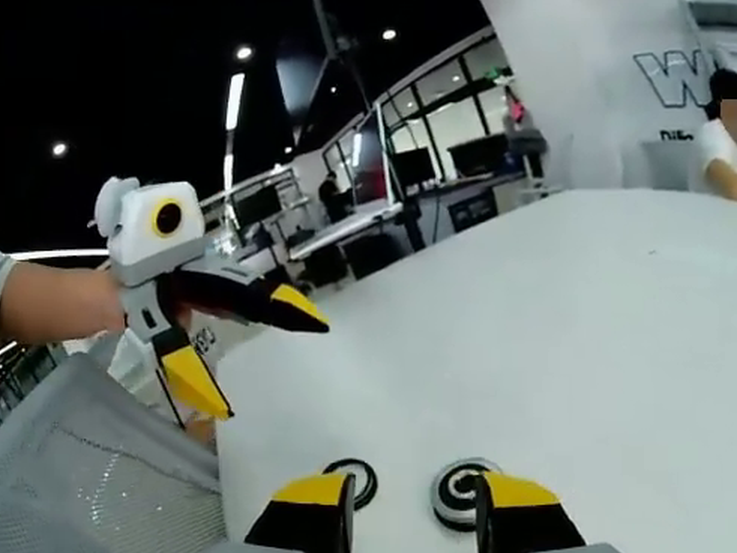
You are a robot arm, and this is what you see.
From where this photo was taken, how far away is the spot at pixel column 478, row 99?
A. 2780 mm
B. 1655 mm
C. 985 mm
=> A.
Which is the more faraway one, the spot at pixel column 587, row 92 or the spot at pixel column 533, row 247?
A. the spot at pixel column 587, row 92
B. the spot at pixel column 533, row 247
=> A.
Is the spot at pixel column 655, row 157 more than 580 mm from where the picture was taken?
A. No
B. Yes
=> B.
